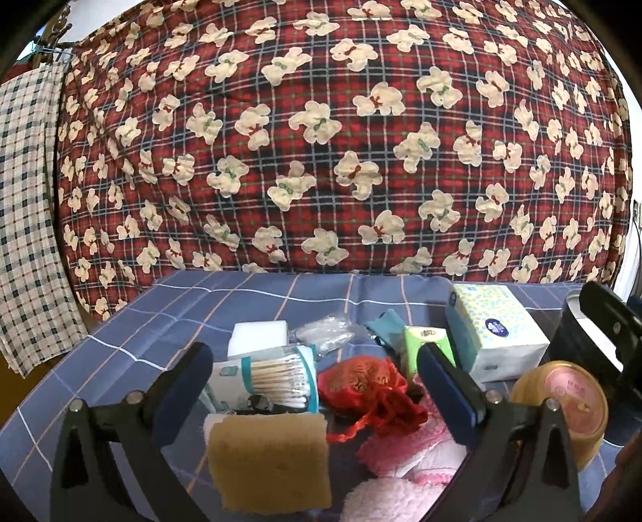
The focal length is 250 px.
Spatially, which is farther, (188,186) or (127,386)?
(188,186)

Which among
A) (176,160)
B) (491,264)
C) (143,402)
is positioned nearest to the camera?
(143,402)

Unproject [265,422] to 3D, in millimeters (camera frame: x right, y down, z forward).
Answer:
(-28, 84, 120)

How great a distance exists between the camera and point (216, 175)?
1.209 ft

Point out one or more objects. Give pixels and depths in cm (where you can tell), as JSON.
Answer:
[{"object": "tan sponge", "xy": [269, 462], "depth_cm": 9.3}, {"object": "pink fluffy cloth", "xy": [405, 454], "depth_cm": 10.6}, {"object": "tabletop", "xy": [169, 309], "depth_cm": 32.9}, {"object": "clear plastic bag", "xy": [325, 333]}, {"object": "white foam block", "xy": [259, 335], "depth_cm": 23.5}, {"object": "red drawstring pouch", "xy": [365, 386], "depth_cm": 15.9}]

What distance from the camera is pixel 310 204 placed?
375 millimetres

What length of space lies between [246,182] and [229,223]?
0.267 feet

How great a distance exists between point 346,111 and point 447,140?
163mm

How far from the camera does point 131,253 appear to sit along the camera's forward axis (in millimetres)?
494

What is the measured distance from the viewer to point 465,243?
0.377 m

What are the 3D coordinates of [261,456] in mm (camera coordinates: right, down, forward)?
(-26, 89, 94)

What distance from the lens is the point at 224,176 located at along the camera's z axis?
1.206 ft

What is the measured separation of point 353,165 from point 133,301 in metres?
0.440

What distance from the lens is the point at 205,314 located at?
323 mm

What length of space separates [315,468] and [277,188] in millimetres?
366

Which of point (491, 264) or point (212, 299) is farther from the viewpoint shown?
point (491, 264)

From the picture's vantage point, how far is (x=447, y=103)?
268 mm

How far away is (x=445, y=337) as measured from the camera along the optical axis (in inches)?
8.55
